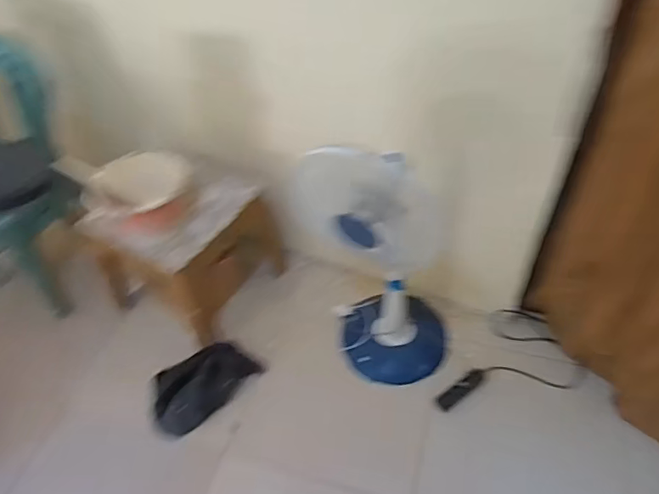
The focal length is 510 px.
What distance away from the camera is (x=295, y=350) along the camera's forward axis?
1.922m

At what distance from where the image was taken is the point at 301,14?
5.058 feet

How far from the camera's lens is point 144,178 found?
172.4 centimetres

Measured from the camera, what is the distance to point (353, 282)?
2.050 meters

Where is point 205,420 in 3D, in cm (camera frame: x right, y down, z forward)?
(-41.8, 59.0, 175.9)

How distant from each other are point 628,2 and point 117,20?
1461 millimetres

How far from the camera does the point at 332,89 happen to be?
165.2 centimetres

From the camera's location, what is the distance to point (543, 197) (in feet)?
4.599

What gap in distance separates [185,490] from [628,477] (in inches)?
53.68

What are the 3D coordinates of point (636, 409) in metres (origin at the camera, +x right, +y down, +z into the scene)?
(0.937, 0.496, 1.532)

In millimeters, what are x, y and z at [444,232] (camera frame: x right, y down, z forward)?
(359, -46, 1586)

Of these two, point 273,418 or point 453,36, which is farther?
point 273,418

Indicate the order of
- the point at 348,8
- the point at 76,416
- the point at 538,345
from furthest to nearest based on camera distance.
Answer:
the point at 76,416, the point at 538,345, the point at 348,8

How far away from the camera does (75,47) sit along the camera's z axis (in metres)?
1.830

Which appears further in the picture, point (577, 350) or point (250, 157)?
point (250, 157)

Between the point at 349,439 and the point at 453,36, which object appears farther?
the point at 349,439

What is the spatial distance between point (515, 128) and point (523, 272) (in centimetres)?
53.2

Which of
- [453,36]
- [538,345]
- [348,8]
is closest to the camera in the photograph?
[453,36]

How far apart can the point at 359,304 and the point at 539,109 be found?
1.013 metres

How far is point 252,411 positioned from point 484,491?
0.797 m

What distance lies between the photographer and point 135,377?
7.335ft

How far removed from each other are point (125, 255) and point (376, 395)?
1.139m

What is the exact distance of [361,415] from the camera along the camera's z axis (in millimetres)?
1769
